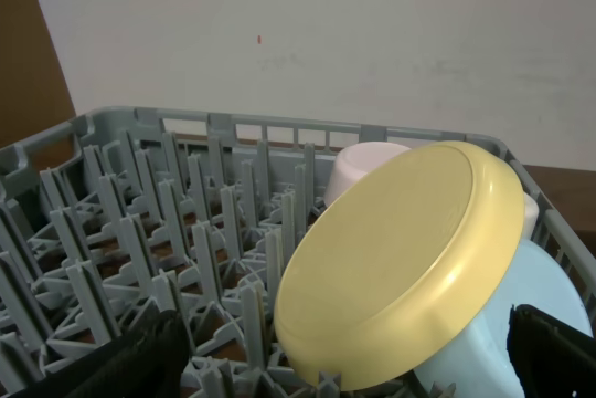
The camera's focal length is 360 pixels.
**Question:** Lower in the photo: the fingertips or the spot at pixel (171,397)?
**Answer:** The spot at pixel (171,397)

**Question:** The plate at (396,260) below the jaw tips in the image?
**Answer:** No

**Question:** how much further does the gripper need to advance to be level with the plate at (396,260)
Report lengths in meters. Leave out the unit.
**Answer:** 0.081

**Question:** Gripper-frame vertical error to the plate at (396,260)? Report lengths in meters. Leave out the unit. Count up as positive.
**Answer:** -0.037

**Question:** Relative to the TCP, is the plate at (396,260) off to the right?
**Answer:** Yes

